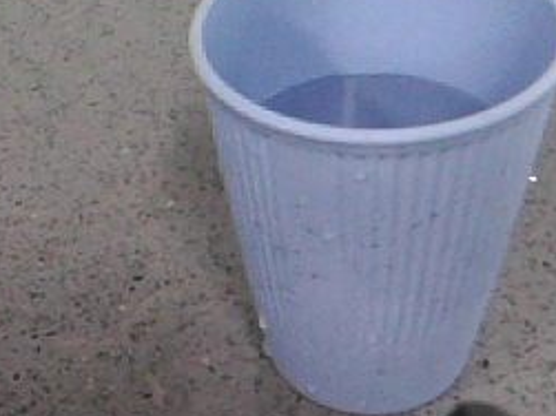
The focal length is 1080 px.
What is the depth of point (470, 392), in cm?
29.2
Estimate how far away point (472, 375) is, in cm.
29.6
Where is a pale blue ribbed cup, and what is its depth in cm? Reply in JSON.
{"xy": [375, 229], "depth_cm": 23.0}
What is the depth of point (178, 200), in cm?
36.5
